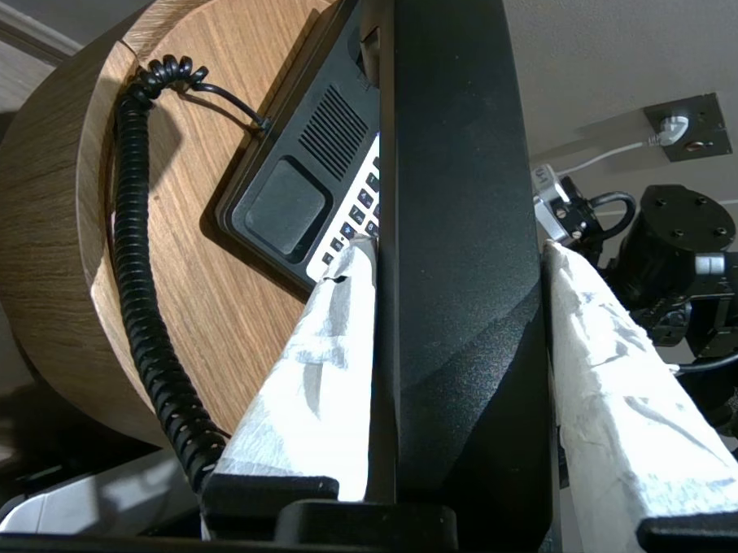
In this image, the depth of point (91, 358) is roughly 0.31m.
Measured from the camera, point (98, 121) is 0.30m away.
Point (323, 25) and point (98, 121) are 0.18m apart.
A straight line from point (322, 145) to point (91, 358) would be 0.19m long.
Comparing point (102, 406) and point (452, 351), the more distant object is point (102, 406).
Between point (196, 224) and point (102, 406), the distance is 0.13m.
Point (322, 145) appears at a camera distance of 0.37m.
